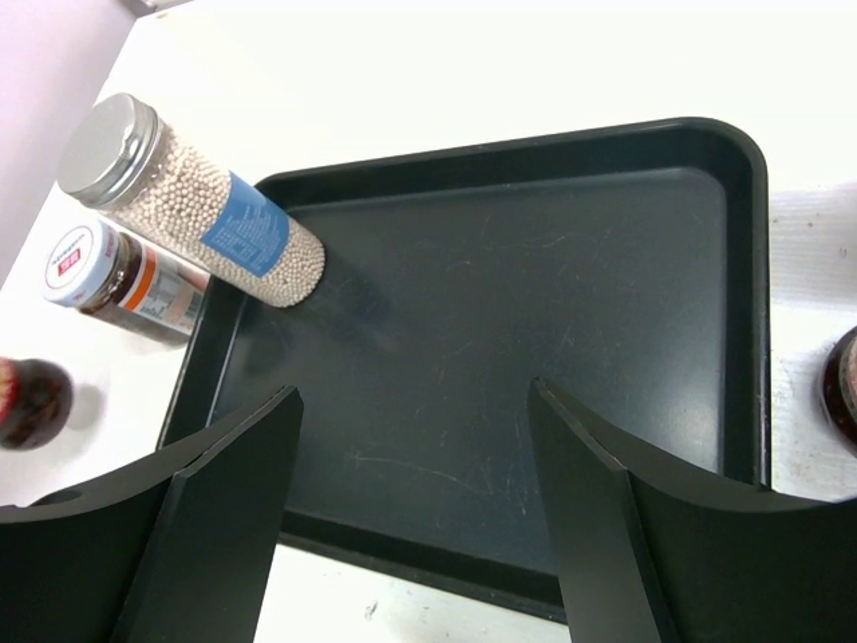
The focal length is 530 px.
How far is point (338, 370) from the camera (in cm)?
33.1
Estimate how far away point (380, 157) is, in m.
0.38
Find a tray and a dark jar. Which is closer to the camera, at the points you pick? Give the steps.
Tray: pixel (593, 260), depth ≈ 28.3 cm
Dark jar: pixel (34, 385), depth ≈ 35.2 cm
Depths: 28.3 < 35.2
Closer to the camera: tray
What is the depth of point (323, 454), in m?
0.31
